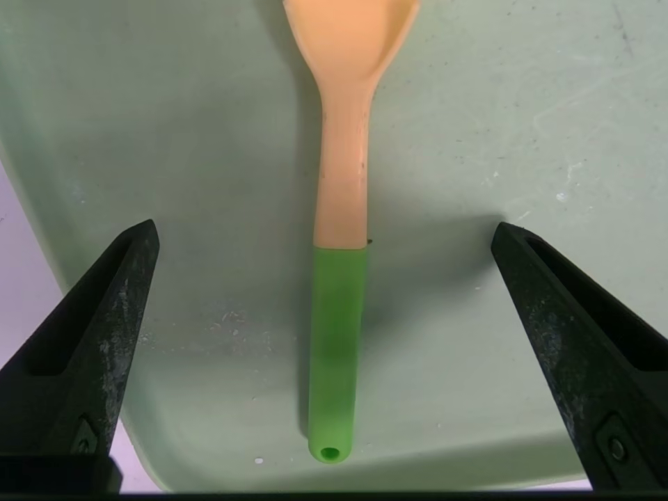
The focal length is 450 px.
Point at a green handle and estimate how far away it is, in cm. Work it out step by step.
Pixel: (336, 334)
Edges: (310, 353), (358, 356)
Size in the image = sqrt((358 - 310)^2 + (356 - 353)^2) = 48 px
True size: about 1.4 cm
Depth = focal length * true size / size in the image = 450 * 1.4 / 48 = 13.1 cm
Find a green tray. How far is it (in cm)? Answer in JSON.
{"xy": [540, 138], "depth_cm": 11.7}
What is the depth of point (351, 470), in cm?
15.7
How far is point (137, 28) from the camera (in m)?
0.12
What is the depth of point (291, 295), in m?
0.14
